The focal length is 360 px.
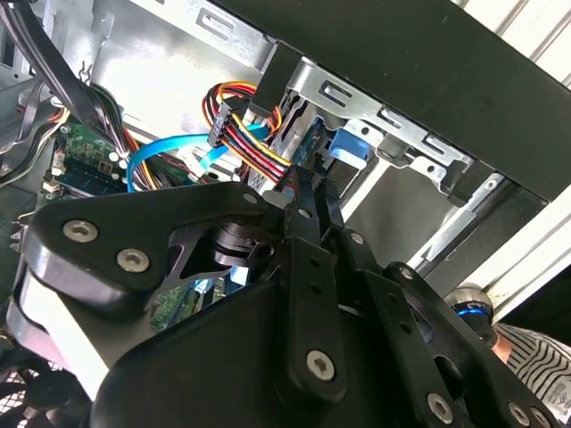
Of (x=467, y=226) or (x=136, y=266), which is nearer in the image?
(x=136, y=266)

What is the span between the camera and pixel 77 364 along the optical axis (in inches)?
2.55

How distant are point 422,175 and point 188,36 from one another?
0.658ft

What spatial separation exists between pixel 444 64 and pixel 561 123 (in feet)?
0.174

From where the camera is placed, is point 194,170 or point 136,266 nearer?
point 136,266

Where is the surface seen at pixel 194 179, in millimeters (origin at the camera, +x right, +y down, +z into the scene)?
(-68, -25, 267)

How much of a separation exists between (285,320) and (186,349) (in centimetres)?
2.0

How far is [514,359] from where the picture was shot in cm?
60.6

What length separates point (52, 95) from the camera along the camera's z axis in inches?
9.68

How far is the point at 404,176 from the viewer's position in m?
0.247

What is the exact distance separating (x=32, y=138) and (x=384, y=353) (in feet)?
1.102

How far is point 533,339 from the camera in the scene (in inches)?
24.67

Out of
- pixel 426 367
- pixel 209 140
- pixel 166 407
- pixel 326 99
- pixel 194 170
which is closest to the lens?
pixel 166 407

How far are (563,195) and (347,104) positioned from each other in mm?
342

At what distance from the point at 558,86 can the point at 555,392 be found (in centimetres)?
61.5

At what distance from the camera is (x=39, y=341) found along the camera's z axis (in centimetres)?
7.6

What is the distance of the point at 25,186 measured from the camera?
328 millimetres

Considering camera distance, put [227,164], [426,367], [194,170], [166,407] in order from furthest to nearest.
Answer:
[227,164] > [194,170] > [426,367] > [166,407]

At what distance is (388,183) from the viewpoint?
0.266 metres

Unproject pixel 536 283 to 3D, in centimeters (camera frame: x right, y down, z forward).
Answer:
(30.2, 8.5, 41.8)

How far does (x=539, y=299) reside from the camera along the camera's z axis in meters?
0.652

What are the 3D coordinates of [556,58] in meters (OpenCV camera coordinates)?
(0.222, -0.126, 0.285)
